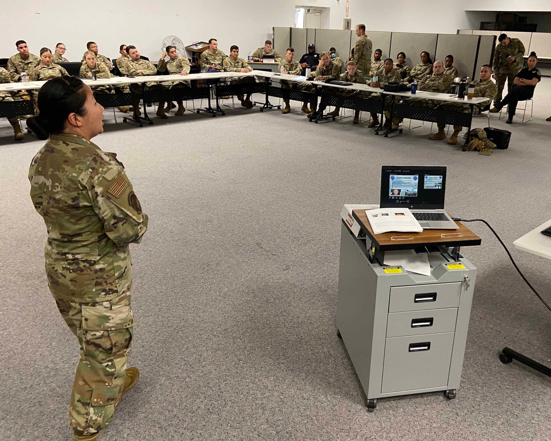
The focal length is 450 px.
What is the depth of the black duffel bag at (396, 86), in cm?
667.2
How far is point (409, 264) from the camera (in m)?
1.807
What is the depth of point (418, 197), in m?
2.016
